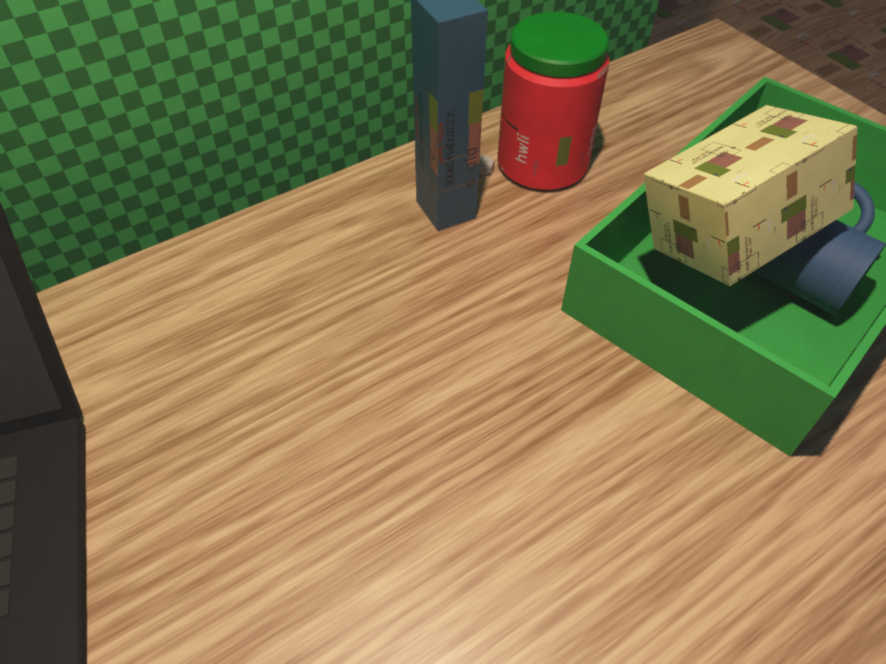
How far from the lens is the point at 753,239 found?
0.503 metres

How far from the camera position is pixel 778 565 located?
0.469m

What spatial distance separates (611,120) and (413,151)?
21.1 centimetres

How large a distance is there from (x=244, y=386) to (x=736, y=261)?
36.6cm

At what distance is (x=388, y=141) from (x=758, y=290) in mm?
454

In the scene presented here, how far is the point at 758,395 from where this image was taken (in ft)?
1.652

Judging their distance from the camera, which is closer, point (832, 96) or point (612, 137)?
point (612, 137)

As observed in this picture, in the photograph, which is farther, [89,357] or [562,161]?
[562,161]

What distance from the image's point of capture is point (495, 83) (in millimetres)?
900

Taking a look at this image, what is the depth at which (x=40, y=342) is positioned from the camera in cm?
49.5

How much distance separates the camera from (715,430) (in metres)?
0.531

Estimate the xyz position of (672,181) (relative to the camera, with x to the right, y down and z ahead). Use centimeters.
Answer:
(16.1, -10.5, 51.4)

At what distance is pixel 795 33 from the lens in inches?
85.84

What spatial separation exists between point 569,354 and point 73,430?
1.200 feet

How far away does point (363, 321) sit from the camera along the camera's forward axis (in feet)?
1.943

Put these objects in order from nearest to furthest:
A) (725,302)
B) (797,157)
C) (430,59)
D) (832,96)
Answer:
1. (797,157)
2. (430,59)
3. (725,302)
4. (832,96)

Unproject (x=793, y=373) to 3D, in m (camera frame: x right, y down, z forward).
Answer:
(0.225, 0.026, 0.471)
